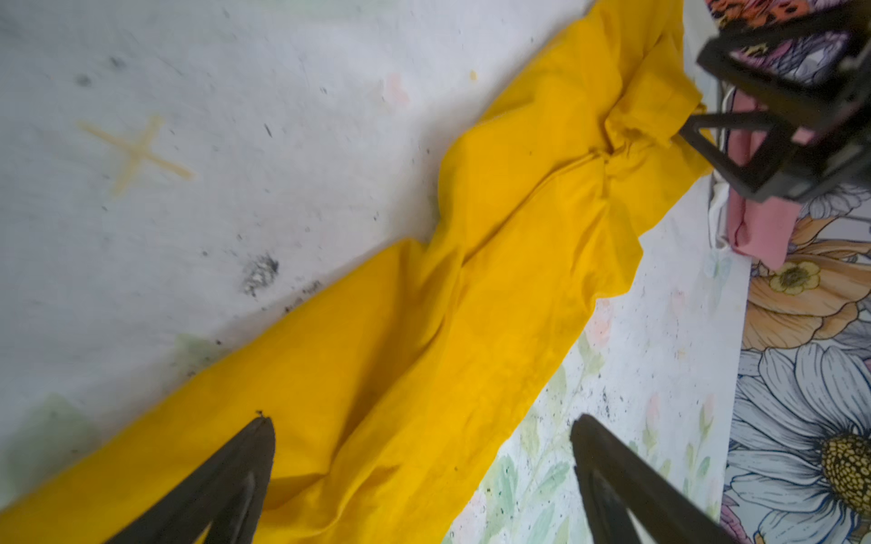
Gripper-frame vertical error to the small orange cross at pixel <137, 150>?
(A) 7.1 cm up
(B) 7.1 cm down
A
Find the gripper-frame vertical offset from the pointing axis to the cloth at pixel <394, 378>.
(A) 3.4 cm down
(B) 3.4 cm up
A
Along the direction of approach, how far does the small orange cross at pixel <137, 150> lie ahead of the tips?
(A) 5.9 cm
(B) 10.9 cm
A
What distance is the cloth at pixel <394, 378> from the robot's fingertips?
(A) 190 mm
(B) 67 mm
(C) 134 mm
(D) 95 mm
B
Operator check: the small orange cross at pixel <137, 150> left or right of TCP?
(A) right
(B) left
B
